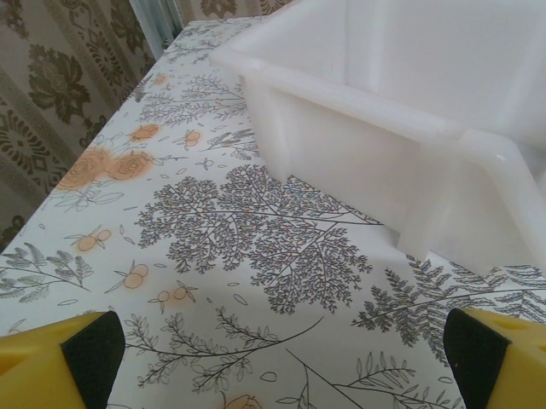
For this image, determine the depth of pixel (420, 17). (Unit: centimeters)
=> about 20.0 cm
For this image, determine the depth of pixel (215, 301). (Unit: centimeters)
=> about 16.9 cm
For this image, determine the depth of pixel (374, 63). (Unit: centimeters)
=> about 24.4 cm
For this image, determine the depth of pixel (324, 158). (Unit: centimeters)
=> about 17.4 cm
